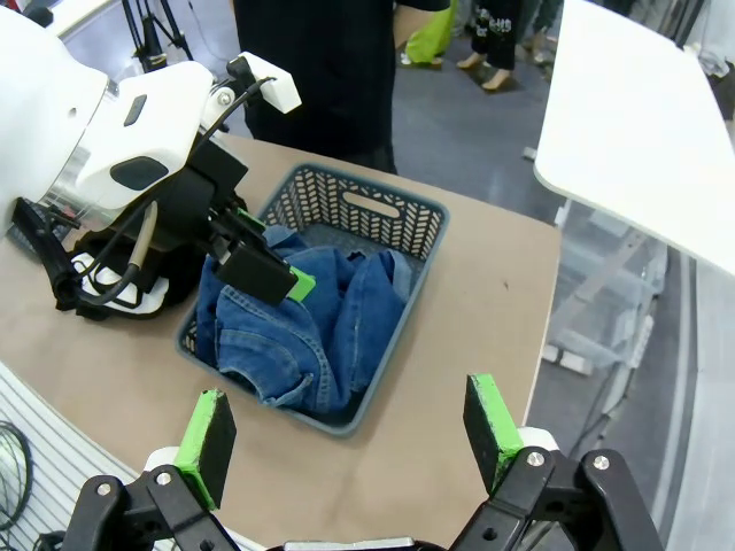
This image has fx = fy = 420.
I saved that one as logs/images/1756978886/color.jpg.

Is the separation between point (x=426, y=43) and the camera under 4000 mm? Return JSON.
{"result": true}
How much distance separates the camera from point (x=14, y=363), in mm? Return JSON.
{"result_mm": 529}
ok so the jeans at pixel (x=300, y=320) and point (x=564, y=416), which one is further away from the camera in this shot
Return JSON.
{"result": "point (x=564, y=416)"}
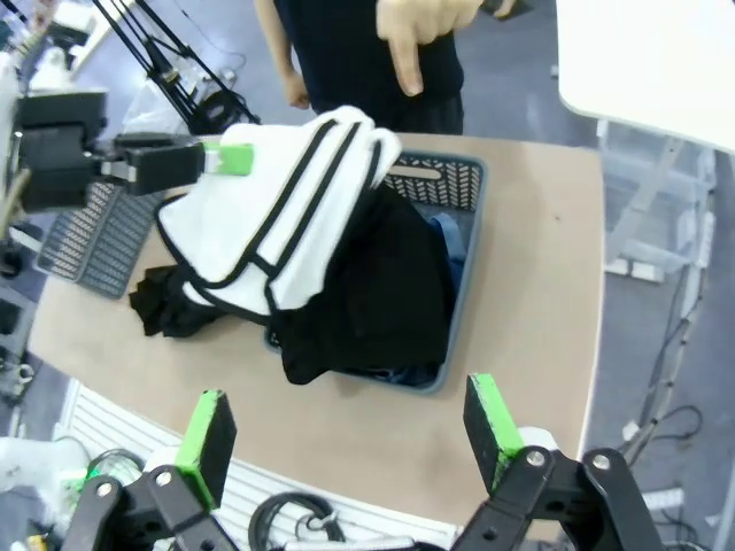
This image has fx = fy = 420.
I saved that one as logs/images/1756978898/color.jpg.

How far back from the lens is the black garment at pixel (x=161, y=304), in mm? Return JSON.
{"result_mm": 677}
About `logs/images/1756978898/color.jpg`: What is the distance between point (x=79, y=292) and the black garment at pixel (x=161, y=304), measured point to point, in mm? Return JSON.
{"result_mm": 323}
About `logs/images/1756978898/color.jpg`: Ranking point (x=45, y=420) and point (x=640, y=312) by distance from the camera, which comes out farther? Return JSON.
{"result": "point (x=45, y=420)"}
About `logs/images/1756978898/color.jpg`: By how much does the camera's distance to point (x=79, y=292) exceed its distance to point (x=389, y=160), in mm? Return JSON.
{"result_mm": 487}
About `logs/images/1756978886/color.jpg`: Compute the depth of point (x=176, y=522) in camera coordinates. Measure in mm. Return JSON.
{"result_mm": 78}
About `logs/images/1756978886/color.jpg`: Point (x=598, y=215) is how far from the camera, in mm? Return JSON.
{"result_mm": 1694}
